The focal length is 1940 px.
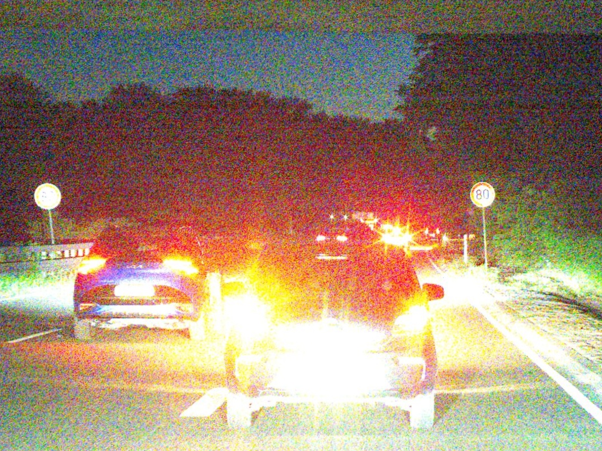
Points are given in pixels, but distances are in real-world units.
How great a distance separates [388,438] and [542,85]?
193 feet

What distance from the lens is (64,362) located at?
2348cm

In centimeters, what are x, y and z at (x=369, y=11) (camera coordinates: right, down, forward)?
(133, -417, 3799)

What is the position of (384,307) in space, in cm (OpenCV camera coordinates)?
(59, 57, 1367)

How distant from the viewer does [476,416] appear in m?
16.7

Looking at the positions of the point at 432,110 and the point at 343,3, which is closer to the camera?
the point at 343,3

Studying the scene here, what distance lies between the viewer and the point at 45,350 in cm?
2578

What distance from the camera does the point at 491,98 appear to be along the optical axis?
2804 inches

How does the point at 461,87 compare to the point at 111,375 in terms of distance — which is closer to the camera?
the point at 111,375

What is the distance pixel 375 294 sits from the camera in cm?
1411

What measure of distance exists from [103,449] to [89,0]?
867 inches

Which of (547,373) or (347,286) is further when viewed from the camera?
(547,373)

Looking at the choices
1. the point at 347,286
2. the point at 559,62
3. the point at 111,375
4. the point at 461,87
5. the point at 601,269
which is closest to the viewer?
the point at 347,286

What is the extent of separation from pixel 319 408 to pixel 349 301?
0.86 metres

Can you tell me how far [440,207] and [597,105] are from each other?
21.1 m

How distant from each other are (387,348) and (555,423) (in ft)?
9.26

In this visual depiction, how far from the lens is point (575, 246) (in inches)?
2357

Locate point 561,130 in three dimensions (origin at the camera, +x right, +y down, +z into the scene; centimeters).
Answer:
(958, -351, 7134)

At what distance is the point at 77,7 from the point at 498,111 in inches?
1546

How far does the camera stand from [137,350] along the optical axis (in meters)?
26.0

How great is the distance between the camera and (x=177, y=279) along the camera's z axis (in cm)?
2605

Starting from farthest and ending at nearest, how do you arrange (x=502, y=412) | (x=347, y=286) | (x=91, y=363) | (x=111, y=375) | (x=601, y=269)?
1. (x=601, y=269)
2. (x=91, y=363)
3. (x=111, y=375)
4. (x=502, y=412)
5. (x=347, y=286)

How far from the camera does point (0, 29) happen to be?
4396cm
